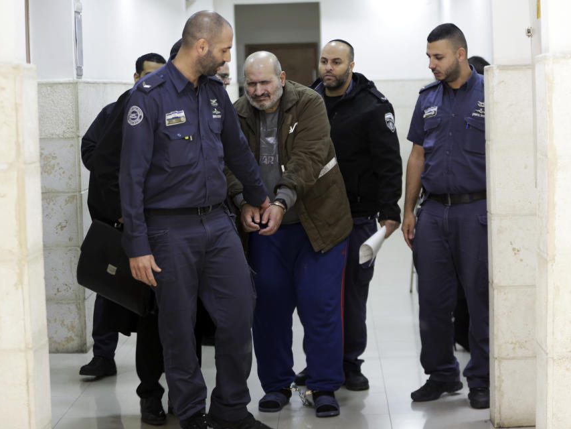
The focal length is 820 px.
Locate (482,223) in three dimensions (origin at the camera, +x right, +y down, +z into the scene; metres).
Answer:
(0.86, 0.04, 3.61)

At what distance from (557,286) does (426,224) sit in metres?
1.21

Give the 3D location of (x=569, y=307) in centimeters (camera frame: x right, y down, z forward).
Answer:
(89, 29, 260)

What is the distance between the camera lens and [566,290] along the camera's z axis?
2592 millimetres

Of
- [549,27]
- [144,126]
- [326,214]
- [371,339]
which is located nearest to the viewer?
[549,27]

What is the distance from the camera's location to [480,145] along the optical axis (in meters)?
3.66

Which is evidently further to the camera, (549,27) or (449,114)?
(449,114)

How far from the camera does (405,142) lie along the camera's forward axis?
9.67 m

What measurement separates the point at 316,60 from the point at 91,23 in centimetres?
712

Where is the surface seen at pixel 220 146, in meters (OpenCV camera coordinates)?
(-0.26, -0.27, 3.23)

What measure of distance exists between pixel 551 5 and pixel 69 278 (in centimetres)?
313

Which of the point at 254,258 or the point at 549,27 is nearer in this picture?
the point at 549,27

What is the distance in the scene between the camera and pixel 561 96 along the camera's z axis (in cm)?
251

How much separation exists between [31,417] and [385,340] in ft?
8.70

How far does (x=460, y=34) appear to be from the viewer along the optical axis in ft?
12.2

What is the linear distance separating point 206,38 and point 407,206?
4.50ft

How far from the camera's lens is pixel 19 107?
2.50m

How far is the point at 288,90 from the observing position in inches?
144

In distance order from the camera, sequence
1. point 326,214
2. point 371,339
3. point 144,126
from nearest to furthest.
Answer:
point 144,126 < point 326,214 < point 371,339

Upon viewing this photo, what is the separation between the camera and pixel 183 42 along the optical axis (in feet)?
10.4

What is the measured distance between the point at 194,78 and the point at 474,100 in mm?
1306

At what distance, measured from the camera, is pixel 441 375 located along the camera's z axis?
12.5 ft
